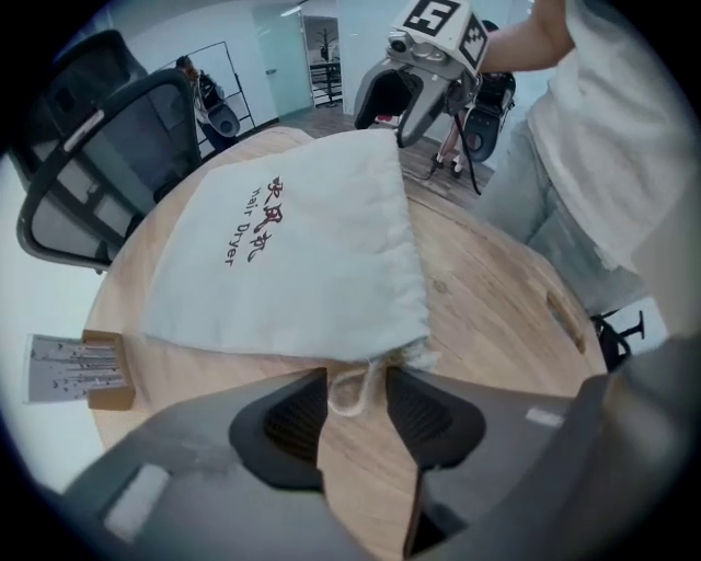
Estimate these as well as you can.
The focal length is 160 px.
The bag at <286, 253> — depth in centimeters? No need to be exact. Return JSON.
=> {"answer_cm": 12}
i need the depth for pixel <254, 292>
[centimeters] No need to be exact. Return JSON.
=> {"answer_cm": 11}
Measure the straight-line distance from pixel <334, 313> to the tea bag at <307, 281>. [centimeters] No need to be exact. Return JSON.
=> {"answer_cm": null}
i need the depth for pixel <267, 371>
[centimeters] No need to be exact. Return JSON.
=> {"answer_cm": 10}
